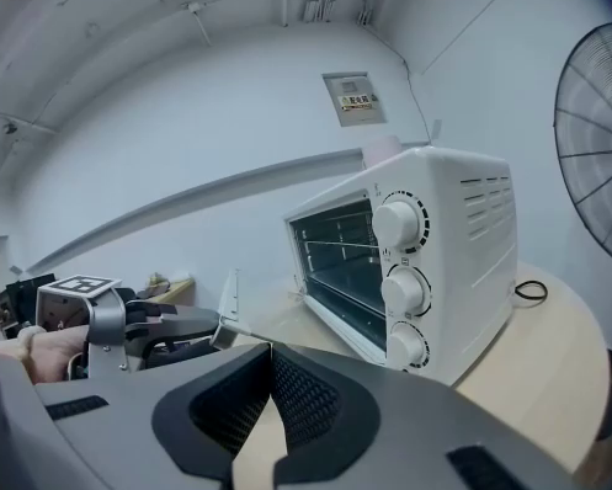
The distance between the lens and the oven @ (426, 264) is 0.14 m.
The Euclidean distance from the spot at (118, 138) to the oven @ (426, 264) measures 2.24 m.
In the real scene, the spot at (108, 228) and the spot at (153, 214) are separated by 0.58 m, point to point.
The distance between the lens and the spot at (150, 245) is 1.30 m.
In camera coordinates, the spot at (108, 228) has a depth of 1.21 m.
